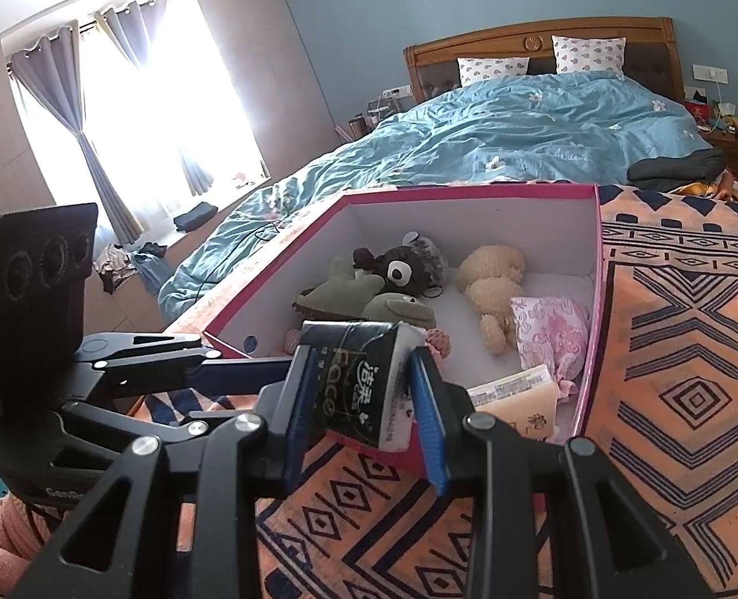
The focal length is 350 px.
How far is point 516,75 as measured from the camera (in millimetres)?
1436

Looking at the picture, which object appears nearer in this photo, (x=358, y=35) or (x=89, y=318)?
(x=89, y=318)

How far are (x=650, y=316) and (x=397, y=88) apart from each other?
247.6 centimetres

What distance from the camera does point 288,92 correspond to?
2.394 meters

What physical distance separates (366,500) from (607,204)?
0.451 metres

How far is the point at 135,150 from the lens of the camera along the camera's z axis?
182.2 centimetres

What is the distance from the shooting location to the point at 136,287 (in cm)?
178.3

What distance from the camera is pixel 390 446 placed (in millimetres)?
116

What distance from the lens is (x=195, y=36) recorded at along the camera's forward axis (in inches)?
69.70

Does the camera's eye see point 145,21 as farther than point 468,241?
Yes

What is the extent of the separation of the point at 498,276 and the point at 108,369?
30.8cm

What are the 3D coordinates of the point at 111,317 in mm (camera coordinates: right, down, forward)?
(-1574, 148, 1690)

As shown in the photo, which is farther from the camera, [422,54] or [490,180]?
[422,54]

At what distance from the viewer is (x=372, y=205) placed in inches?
15.48

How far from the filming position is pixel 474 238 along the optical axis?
346mm

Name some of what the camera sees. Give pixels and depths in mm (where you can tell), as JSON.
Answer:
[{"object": "tissue pack", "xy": [357, 384], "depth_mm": 120}, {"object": "orange patterned blanket", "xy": [683, 395]}, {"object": "pink box", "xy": [487, 192], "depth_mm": 304}, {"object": "beige packet", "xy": [515, 395], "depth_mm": 169}, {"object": "blue duvet", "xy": [515, 142], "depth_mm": 853}]

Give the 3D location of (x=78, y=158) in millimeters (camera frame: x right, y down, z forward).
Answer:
(-1910, -873, 1521)

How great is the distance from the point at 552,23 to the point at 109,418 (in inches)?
86.46
